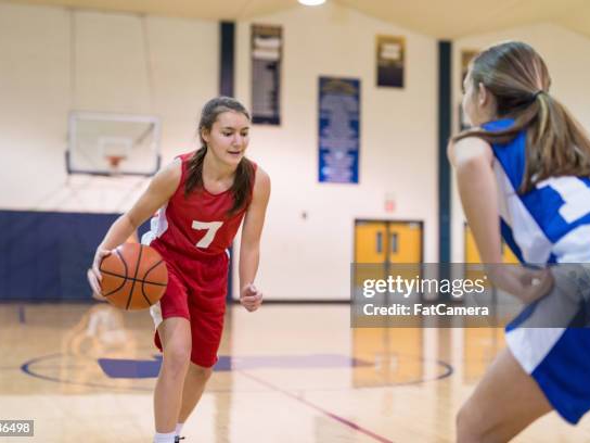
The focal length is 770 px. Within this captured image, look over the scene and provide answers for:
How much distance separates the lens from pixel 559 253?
5.95ft

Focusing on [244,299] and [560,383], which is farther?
[244,299]

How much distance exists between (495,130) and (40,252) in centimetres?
1407

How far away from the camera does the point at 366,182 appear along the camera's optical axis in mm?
16681

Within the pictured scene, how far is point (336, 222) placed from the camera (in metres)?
16.5

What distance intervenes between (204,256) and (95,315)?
9600 mm

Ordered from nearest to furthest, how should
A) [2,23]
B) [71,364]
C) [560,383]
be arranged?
[560,383] → [71,364] → [2,23]

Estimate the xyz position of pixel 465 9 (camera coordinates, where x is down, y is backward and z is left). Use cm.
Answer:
(-421, -1532, -339)

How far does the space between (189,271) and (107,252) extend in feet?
1.31

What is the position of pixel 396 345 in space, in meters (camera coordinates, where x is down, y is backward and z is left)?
(1.45, -9.00, -1.18)

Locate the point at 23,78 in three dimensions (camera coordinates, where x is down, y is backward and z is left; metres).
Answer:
(-2.76, -14.88, 5.25)

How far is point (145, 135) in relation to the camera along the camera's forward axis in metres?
15.1

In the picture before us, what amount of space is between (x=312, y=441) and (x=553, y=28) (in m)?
15.0

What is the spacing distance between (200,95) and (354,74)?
338 cm

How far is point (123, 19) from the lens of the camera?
15.3 metres

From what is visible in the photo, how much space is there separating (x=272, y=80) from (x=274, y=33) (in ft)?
3.28

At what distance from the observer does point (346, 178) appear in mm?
16538

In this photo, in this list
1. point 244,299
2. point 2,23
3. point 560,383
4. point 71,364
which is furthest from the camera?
point 2,23

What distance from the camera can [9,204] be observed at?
1485 cm

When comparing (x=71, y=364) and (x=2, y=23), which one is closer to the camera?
(x=71, y=364)

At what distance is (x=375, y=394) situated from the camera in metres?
5.57

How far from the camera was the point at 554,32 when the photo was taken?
55.6 ft

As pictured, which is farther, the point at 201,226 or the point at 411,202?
the point at 411,202
